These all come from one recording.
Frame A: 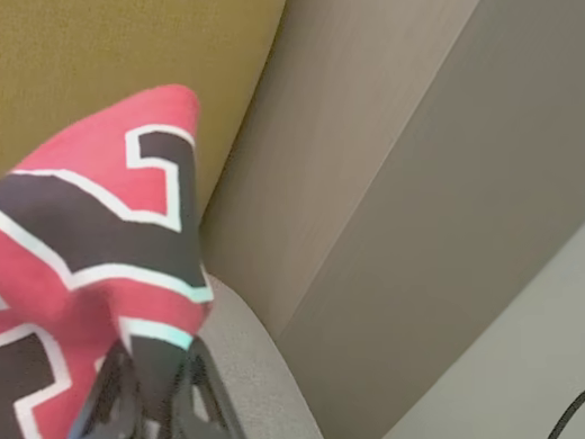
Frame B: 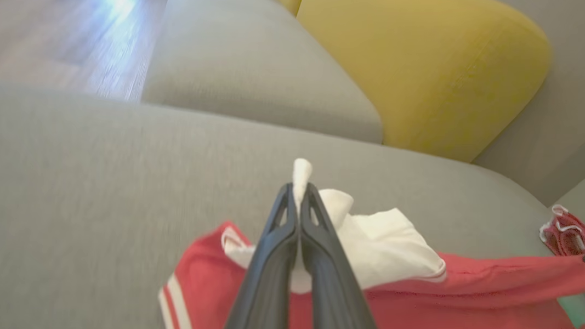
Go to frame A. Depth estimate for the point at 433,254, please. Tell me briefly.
Roughly 48.4 centimetres from the viewpoint.
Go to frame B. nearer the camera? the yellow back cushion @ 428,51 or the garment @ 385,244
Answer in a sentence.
The garment is closer to the camera.
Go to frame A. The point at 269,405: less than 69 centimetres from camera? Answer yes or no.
Yes
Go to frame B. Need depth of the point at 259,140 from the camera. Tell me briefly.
Around 35.7 centimetres.
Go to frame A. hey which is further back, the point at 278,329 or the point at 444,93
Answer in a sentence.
The point at 278,329 is further away.
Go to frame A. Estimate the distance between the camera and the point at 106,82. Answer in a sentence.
It's roughly 45.5 centimetres from the lens.
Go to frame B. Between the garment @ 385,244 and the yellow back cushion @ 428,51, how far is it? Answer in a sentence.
That's roughly 69.2 centimetres.
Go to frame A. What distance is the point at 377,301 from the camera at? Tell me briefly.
Around 49.9 centimetres.
